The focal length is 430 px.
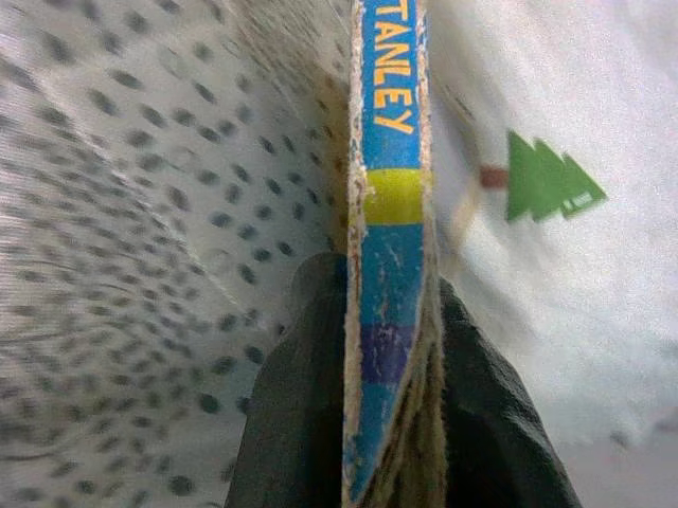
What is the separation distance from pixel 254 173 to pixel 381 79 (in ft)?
0.231

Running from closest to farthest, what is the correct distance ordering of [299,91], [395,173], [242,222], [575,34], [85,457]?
[395,173] < [85,457] < [242,222] < [299,91] < [575,34]

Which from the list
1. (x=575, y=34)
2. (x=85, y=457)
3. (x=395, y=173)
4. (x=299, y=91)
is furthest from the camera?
(x=575, y=34)

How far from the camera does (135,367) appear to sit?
0.315 feet

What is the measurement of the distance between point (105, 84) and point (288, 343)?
0.086 metres

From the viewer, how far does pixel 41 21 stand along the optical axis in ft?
0.336

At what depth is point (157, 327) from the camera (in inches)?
3.99

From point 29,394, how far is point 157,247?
40 mm

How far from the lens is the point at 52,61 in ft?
0.335

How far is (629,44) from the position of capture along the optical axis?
18.4 cm

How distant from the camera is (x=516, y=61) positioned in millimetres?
203

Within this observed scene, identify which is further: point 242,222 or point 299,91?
point 299,91

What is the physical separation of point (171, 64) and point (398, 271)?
0.100m

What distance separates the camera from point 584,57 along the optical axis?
188 millimetres

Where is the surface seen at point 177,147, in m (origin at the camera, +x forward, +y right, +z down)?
(0.117, -0.045, -0.028)

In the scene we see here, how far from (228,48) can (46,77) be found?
56 mm

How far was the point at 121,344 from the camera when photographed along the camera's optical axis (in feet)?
0.315

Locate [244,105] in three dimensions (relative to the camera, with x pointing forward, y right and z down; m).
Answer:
(0.137, -0.031, -0.046)

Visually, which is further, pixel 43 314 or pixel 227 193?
pixel 227 193

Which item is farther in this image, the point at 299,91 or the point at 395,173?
the point at 299,91

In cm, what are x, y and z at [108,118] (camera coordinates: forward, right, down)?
(10.8, -5.8, -3.4)

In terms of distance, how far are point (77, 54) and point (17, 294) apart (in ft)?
0.199

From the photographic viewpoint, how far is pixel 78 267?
0.314 feet
